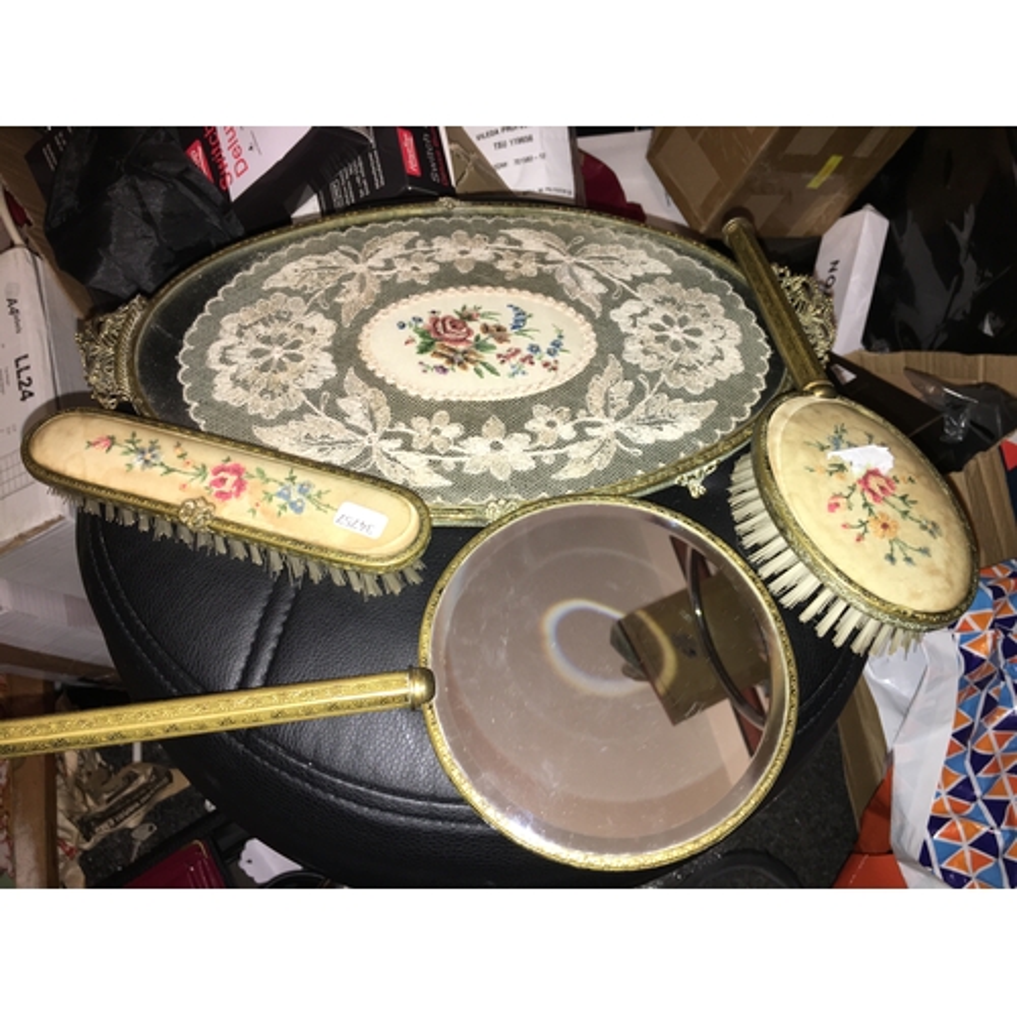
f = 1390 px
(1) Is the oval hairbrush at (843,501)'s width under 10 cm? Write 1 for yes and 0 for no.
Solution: 1
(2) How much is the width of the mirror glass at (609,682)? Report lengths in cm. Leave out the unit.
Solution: 14.0
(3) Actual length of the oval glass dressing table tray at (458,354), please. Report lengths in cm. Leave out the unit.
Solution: 29.5
